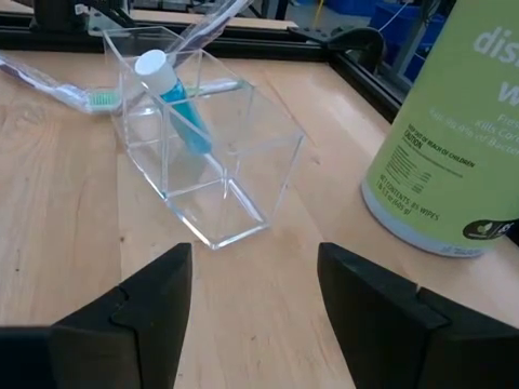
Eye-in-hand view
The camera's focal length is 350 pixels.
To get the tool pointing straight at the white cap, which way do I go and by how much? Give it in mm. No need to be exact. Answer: The move is 54 millimetres to the left and 52 millimetres up.
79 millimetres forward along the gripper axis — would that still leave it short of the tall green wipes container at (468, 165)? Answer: yes
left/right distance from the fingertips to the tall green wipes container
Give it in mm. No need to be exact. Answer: 135 millimetres to the right, roughly.
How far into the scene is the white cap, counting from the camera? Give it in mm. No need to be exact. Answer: The white cap sits about 233 millimetres away.
